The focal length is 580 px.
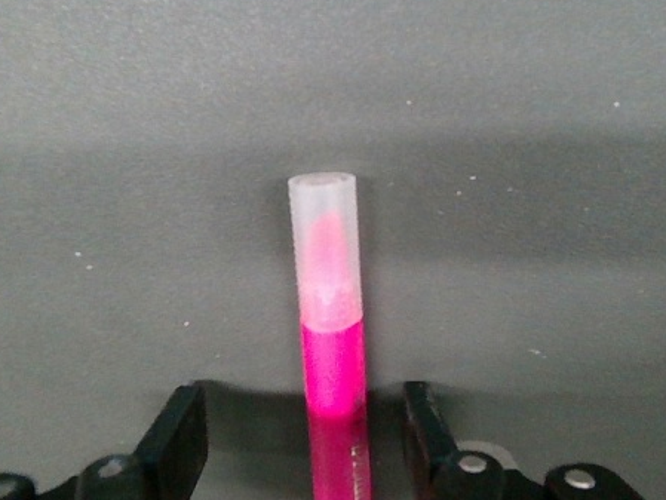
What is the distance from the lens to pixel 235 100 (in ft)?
0.440

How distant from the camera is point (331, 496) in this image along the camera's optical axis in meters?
0.155

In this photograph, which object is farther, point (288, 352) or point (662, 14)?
point (288, 352)

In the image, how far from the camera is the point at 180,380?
16.1 centimetres

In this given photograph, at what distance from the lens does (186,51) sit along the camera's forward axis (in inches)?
5.17

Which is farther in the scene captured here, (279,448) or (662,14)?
(279,448)

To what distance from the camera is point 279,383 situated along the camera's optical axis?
0.519 ft

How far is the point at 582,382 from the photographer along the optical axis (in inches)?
5.92

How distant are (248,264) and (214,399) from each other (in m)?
0.042

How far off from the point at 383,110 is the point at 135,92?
0.194 ft

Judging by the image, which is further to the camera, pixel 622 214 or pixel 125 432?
pixel 125 432

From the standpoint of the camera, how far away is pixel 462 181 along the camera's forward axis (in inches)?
5.35

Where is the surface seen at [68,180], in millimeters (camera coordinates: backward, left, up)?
(-144, 66, 18)

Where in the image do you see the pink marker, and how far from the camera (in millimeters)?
(335, 349), 141 millimeters

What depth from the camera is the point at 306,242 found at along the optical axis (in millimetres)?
137

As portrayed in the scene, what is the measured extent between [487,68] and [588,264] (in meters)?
0.054

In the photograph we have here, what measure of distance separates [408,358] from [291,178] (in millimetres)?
57

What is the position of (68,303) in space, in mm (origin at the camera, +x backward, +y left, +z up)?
(-156, 71, -14)
